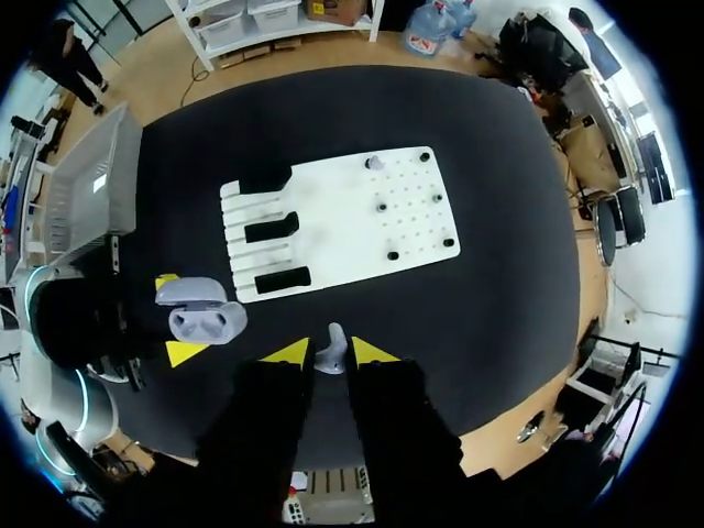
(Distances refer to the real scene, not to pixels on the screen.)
What is the distance between the spot at pixel [410, 303] and the spot at pixel [290, 122], measured point to point? Roughly is fine.
About 297 millimetres.
Depth to the spot at pixel [188, 294], please. Roughly is fine.
About 107 millimetres.
Give the depth of the spot at pixel [231, 332] relative to the camera. Roughly is fine.
About 117 millimetres.
Estimate depth: the spot at pixel [410, 303]. Roughly is fine.
About 285 millimetres.
Checking: how far is the spot at pixel [201, 228] from my camera right now? Roughly is fine.
About 278 millimetres.
Does the gap between the lens and the spot at pixel [474, 92] exceed 100 millimetres? (yes/no)
Yes.
More than 200 millimetres between the camera and the spot at pixel [290, 122]? (yes/no)
Yes.
